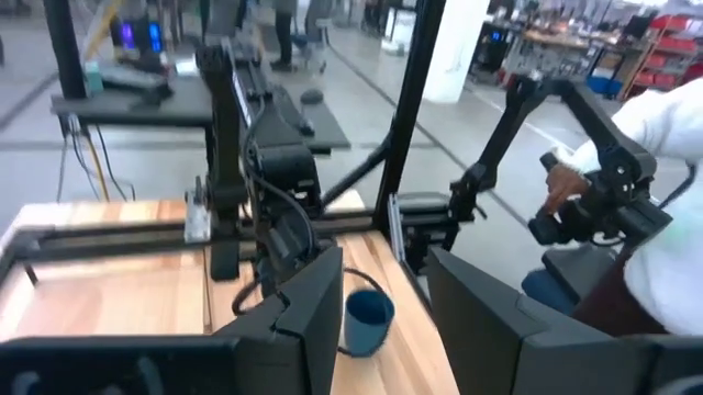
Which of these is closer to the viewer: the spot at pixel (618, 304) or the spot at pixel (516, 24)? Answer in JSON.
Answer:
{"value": "spot at pixel (618, 304)"}
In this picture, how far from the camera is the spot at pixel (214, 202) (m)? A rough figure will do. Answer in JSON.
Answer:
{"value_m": 0.7}
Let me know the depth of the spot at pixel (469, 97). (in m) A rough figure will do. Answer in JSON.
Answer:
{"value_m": 5.1}
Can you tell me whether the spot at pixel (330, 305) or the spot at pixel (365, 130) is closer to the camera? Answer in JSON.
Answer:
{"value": "spot at pixel (330, 305)"}
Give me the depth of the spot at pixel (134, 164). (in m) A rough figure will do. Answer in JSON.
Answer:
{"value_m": 2.4}
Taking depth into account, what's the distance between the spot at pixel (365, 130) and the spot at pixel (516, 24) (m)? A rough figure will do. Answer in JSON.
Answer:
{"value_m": 3.0}
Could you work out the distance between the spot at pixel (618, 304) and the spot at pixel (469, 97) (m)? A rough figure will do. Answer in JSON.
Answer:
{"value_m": 4.8}
